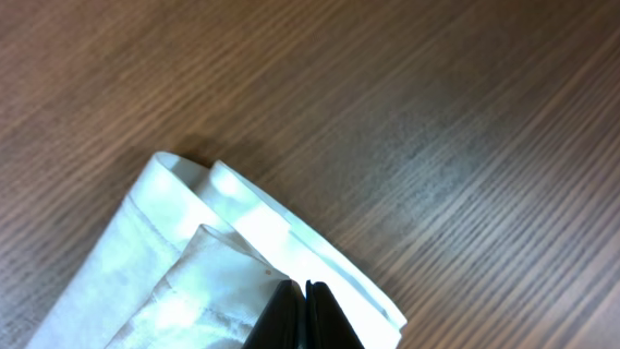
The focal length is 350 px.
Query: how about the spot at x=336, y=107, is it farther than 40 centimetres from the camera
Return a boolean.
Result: False
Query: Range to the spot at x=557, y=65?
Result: Roughly 21.5 centimetres.
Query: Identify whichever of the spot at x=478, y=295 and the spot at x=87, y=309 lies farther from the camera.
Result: The spot at x=478, y=295 is further.
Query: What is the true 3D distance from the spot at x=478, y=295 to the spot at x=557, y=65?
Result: 14.8 centimetres
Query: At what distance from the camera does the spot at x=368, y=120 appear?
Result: 18.4 centimetres, roughly.
